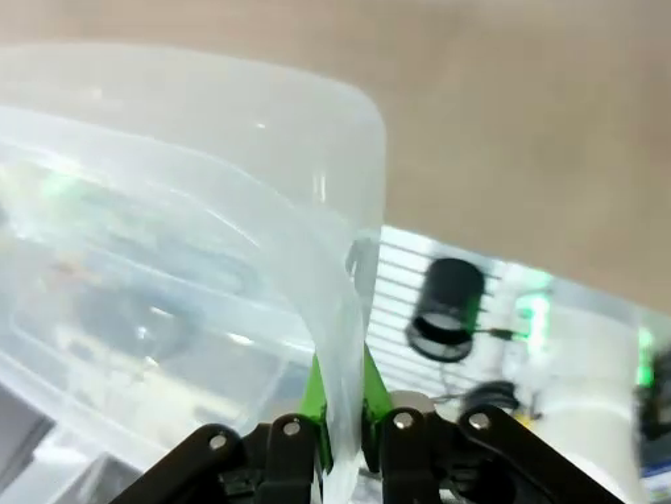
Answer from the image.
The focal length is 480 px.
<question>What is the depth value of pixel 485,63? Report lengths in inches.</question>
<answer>Maybe 10.9 inches.</answer>
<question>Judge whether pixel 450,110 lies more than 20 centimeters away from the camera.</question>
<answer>yes</answer>
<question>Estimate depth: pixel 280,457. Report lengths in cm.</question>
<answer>Roughly 9.9 centimeters.</answer>
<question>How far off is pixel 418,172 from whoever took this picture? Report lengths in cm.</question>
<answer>Depth: 34.7 centimeters.</answer>
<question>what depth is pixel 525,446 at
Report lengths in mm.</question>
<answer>The depth is 97 millimeters.</answer>
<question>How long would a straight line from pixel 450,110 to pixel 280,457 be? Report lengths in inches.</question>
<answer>Around 10.5 inches, point to point.</answer>
